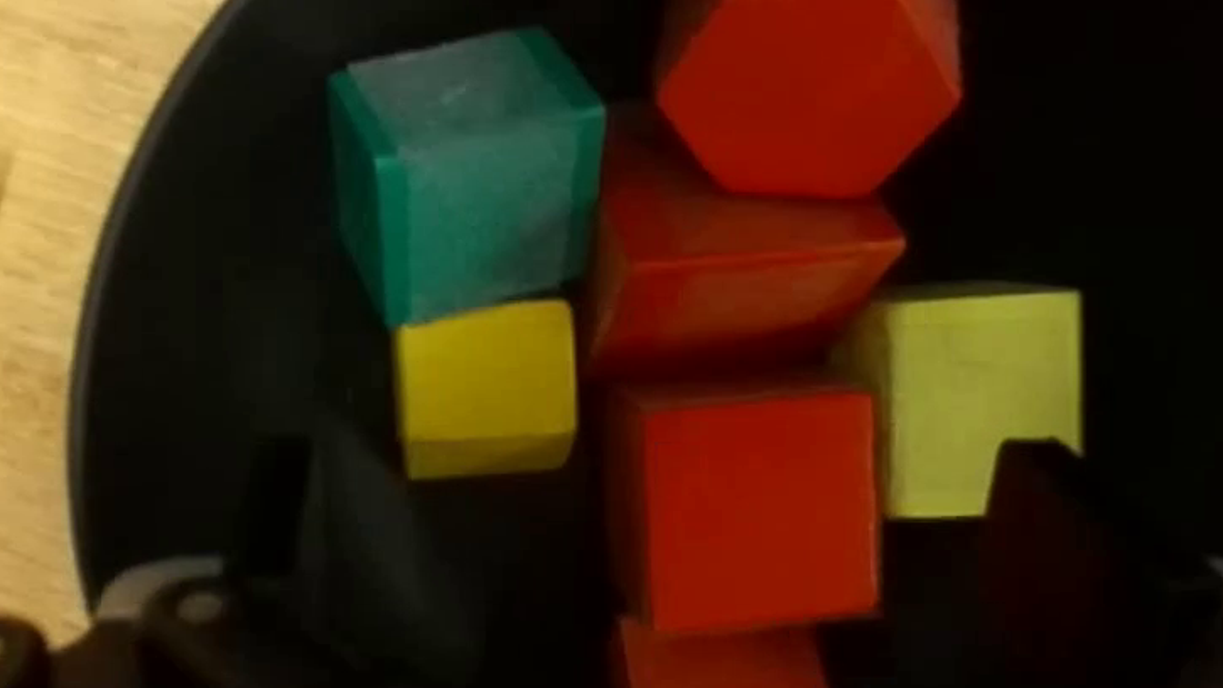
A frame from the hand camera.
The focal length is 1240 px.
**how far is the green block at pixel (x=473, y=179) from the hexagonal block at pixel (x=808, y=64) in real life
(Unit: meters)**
I'd say 0.047 m.

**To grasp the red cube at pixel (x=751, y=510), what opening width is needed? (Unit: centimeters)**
That'd be about 4.1 cm.

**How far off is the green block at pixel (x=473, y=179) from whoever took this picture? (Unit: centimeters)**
Maybe 17.1 cm.

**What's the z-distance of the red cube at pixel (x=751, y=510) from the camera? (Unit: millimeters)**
Looks like 181 mm.

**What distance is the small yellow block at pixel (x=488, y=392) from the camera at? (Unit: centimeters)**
The depth is 19.1 cm.

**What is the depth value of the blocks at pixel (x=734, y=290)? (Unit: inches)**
Around 7.0 in.

